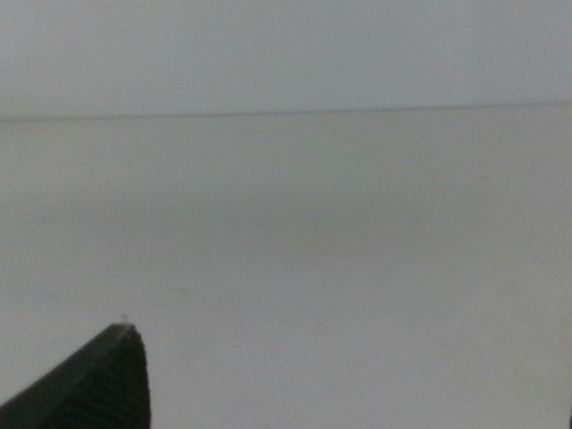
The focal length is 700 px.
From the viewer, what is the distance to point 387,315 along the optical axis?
1.444 ft

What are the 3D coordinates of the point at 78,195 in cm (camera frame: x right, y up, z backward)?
(-16.9, 1.6, -58.7)

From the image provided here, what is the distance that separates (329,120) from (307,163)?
61 mm

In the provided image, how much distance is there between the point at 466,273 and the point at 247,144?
237 mm

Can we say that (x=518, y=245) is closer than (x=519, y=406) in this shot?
No

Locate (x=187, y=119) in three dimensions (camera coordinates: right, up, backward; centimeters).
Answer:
(-9.0, 8.7, -64.9)

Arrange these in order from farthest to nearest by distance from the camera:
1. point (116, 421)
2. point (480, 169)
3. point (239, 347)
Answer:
point (480, 169) > point (239, 347) > point (116, 421)

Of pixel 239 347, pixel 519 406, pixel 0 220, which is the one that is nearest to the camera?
pixel 519 406

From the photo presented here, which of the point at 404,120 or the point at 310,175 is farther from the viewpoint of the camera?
the point at 404,120

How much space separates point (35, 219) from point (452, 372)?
350mm

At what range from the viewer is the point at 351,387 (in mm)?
406

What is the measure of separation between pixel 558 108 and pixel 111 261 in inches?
14.95

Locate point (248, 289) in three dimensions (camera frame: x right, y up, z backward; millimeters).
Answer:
(-25, -50, -477)

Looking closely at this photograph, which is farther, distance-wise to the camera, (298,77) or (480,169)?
(298,77)

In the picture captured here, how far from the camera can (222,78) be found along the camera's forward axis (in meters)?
0.64

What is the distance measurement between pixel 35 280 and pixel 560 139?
410mm

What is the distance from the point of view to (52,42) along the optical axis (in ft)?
2.15

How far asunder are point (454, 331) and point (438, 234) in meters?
0.09

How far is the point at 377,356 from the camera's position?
41.8 cm

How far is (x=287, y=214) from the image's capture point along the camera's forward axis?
1.740 ft

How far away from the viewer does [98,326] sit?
47.3 centimetres

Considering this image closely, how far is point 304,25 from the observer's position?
0.58m

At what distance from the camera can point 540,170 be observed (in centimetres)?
52.3
